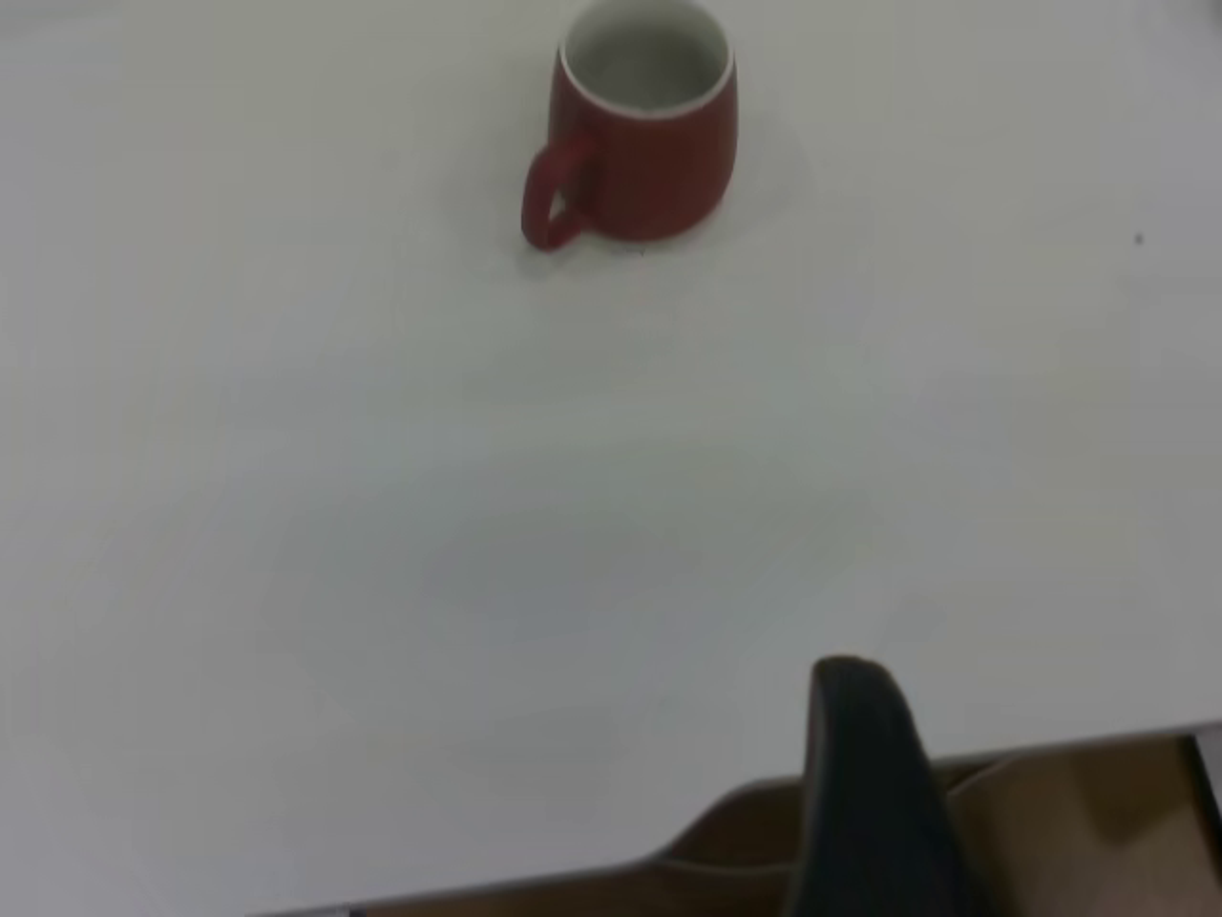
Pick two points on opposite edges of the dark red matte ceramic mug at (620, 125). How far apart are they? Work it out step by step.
True size: about 8.6 cm
Edges: (550, 125), (736, 125)
Apparent size = 736 - 550 = 186 px
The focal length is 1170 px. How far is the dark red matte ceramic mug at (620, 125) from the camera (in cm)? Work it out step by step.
Distance = focal length * true size / apparent size = 1170 * 8.6 / 186 = 54.1 cm
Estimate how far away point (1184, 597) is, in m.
0.506
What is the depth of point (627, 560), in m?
0.506
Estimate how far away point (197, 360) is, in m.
0.544
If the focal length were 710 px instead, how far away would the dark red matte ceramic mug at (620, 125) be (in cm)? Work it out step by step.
Distance = focal length * true size / apparent size = 710 * 8.6 / 186 = 32.8 cm
